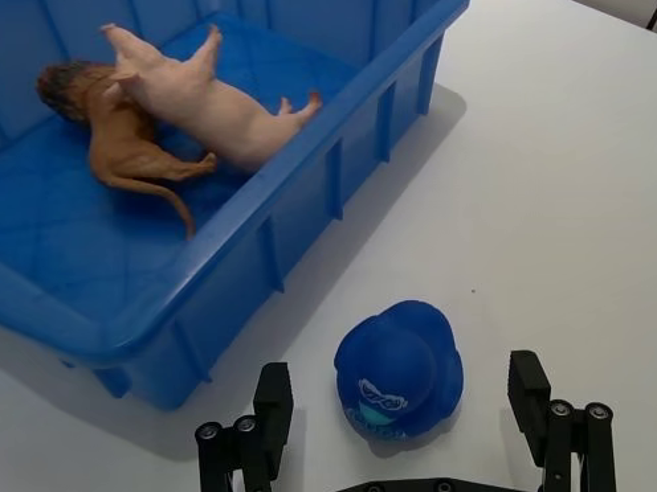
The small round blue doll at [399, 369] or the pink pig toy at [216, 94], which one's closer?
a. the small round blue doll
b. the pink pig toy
a.
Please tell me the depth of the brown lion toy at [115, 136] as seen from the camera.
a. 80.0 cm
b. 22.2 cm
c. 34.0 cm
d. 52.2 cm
b.
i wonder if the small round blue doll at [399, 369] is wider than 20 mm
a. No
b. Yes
b.
